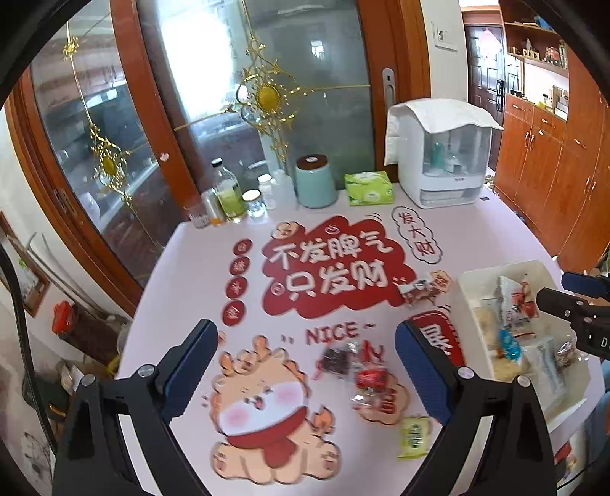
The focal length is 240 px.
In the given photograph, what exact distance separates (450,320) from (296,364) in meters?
0.285

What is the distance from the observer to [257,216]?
2.223 feet

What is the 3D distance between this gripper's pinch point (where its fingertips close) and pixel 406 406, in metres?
0.281

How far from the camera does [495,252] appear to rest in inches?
16.83

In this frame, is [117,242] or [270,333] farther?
[117,242]

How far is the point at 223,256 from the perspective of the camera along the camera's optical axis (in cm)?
57.9

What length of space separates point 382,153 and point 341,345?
0.573 meters

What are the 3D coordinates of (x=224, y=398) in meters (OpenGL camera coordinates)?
(-0.133, -0.235, -0.329)

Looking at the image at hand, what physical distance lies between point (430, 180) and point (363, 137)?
10.06 inches

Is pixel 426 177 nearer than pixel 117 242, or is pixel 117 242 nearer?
pixel 426 177

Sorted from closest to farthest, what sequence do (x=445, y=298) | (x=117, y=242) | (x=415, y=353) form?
(x=415, y=353)
(x=445, y=298)
(x=117, y=242)

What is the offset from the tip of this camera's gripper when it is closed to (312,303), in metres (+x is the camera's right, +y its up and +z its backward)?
(0.018, -0.050, -0.309)

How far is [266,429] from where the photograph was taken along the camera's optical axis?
0.286 m

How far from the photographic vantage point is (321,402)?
30.7cm

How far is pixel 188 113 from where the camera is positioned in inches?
20.45

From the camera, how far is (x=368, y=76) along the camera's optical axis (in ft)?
1.599

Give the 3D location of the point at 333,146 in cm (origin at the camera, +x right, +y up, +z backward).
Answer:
(9.2, 34.0, -64.8)

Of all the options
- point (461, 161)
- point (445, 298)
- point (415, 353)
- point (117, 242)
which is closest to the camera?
point (415, 353)

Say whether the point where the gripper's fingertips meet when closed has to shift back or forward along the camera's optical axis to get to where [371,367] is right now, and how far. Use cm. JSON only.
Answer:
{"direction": "forward", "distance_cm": 18.1}

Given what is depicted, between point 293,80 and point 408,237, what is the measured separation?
0.508 meters

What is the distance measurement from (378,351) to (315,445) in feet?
0.598

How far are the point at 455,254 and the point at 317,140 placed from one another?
0.490 metres

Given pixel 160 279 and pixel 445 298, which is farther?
pixel 160 279

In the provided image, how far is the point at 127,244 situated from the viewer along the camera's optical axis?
114.4cm

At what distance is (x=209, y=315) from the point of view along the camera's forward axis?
18.00 inches

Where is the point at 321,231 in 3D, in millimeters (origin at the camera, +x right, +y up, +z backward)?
(45, 68, -582)

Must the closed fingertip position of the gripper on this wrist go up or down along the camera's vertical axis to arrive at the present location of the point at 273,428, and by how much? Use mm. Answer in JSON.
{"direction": "down", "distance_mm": 223}
